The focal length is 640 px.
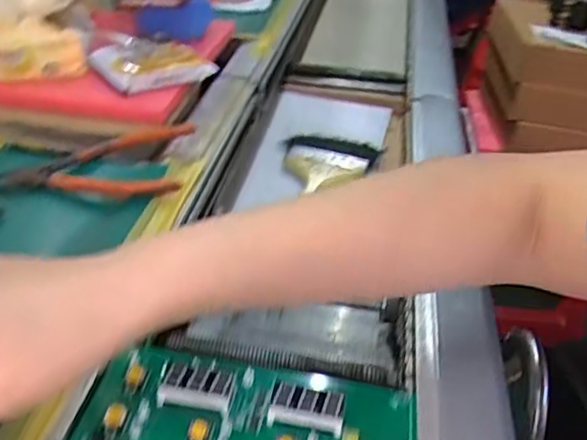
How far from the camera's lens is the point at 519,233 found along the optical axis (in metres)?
0.310

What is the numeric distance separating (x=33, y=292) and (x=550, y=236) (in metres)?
0.235

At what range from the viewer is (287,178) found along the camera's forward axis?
72.2cm

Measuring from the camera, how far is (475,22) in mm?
2407

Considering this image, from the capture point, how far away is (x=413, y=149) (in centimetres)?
62.7

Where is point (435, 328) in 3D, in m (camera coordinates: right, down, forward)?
(0.085, 0.065, 0.387)

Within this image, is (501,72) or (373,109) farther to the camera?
(501,72)

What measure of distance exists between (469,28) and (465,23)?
62 millimetres

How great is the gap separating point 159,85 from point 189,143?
8.7cm

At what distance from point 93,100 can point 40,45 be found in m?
0.077

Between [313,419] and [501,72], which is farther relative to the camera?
[501,72]

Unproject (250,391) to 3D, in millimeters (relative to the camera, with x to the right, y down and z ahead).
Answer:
(-24, 93, 345)

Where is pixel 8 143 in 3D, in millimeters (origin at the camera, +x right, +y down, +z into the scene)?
(-246, -66, 540)

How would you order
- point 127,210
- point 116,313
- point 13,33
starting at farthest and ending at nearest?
1. point 13,33
2. point 127,210
3. point 116,313

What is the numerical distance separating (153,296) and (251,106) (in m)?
0.472

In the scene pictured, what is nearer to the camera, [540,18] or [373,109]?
[373,109]

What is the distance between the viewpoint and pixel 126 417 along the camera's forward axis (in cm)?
32.3

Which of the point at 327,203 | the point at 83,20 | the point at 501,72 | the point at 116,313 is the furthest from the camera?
the point at 501,72

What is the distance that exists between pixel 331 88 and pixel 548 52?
427mm

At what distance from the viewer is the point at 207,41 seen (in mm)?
801

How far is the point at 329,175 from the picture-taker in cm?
73.4

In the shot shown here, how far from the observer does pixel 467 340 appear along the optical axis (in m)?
0.390

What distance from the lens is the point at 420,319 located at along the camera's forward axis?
395 mm
